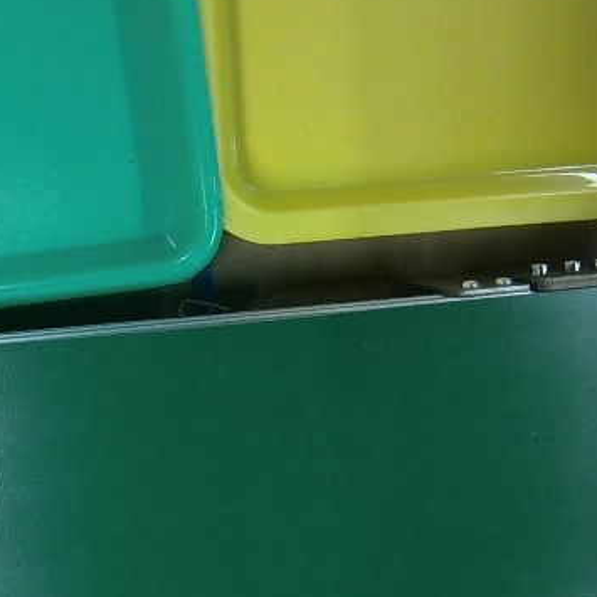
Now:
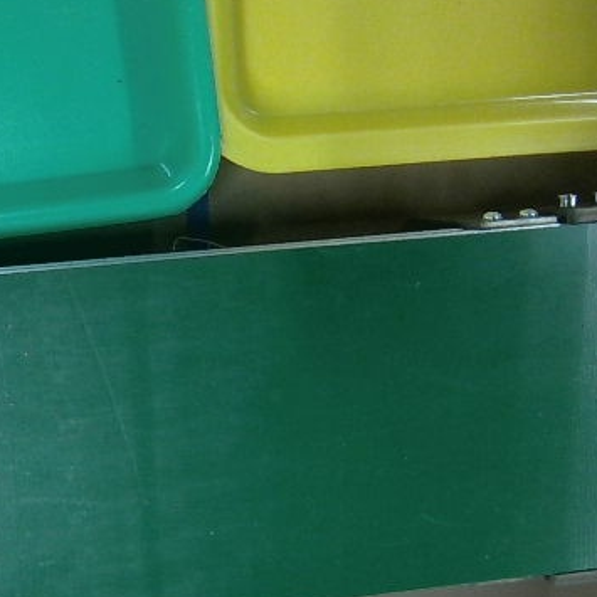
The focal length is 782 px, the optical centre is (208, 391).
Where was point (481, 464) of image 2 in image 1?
[468, 512]
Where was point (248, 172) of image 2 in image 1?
[247, 243]
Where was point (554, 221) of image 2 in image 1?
[527, 288]
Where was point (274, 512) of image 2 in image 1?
[276, 557]
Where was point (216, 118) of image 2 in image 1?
[218, 195]
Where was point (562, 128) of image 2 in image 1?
[537, 202]
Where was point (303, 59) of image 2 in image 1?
[299, 140]
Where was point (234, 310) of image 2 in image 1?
[238, 372]
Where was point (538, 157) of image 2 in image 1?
[517, 225]
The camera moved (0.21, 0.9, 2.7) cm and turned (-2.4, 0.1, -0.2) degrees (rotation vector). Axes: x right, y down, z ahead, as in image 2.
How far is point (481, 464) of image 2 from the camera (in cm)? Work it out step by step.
Match in image 1: (468, 512)
Lens distortion: small
With the camera's turn undone = (468, 512) rotated by (2.4, -0.1, 0.2) degrees = (465, 479)
Disparity in x = 465 - 481 = -16 px
Pixels from centre = 465 - 208 = 257 px
Depth = (focal length * move right - pixels from centre * move ahead) / disparity = (782 * 0.21 - 257 * 2.7) / (-16) = (164.22 - 693.9) / (-16) = -529.68 / (-16) = 33.1 cm
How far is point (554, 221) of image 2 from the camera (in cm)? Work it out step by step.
Match in image 1: (527, 288)
Lens distortion: small
With the camera's turn undone = (527, 288) rotated by (2.4, -0.1, 0.2) degrees = (528, 256)
Disparity in y = 256 - 221 = 35 px
Pixels from centre = 256 - 391 = -135 px
Depth = (focal length * move down - pixels from centre * move ahead) / disparity = (782 * 0.9 - (-135) * 2.7) / 35 = (703.8 - (-364.5)) / 35 = 1068.3 / 35 = 30.5 cm
